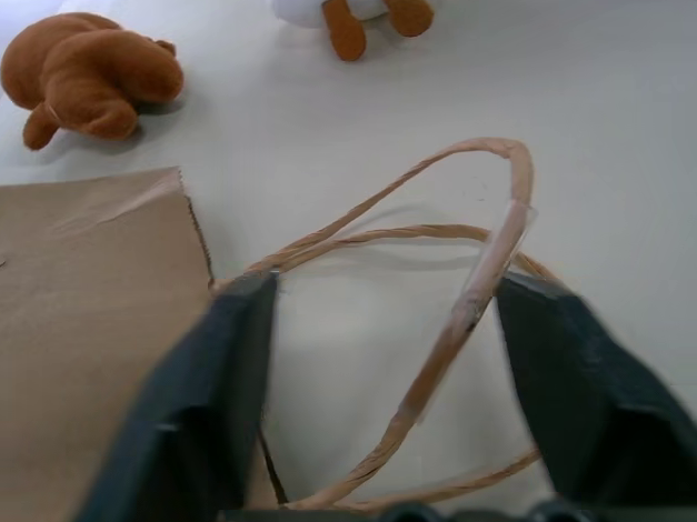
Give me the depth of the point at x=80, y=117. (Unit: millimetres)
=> The camera is 212 mm from the point at x=80, y=117.
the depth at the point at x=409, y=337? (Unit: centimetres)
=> It's roughly 12.6 cm from the lens.
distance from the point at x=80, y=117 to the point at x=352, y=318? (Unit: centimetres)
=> Roughly 17.5 cm in a straight line.
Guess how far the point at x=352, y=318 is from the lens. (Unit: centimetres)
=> It's 13.7 cm away.
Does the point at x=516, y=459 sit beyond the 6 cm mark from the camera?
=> yes
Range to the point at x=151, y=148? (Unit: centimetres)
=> It's about 22.3 cm away.
